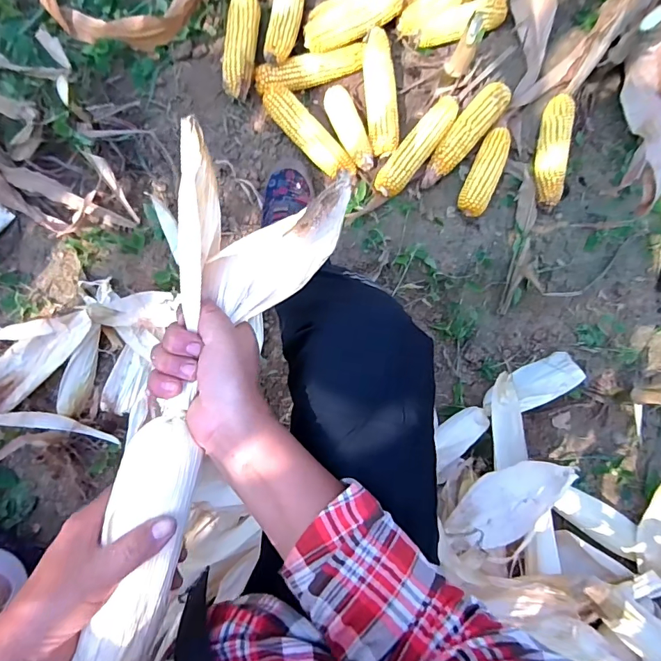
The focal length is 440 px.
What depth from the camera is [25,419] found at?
662 mm

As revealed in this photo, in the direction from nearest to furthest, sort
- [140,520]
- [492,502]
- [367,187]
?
[140,520] < [492,502] < [367,187]

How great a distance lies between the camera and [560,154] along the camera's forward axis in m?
0.792

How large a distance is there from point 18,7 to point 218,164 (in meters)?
0.428

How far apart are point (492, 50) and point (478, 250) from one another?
37.3cm

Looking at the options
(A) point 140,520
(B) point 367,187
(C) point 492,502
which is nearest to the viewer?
(A) point 140,520

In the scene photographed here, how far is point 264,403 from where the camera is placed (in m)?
0.325

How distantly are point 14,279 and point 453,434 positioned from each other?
76.2 centimetres

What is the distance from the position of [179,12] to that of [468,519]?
36.07 inches

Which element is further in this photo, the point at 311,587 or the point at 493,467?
the point at 493,467

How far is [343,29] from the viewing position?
73.4cm

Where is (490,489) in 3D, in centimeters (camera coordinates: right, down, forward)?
(24.5, 24.3, 67.0)

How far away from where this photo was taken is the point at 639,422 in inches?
31.52

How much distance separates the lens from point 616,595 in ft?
2.056

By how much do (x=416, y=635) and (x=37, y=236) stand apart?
31.28 inches

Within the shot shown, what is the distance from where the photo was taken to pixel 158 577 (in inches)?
12.18

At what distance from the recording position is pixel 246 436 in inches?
12.29

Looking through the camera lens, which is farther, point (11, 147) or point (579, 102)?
point (579, 102)

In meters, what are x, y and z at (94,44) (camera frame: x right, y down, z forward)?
(-0.356, -0.432, 0.663)

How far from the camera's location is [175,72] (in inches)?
30.38

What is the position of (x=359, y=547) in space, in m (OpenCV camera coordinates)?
(0.020, 0.148, 0.300)

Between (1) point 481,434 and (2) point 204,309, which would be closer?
(2) point 204,309

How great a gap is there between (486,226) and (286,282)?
59.2cm
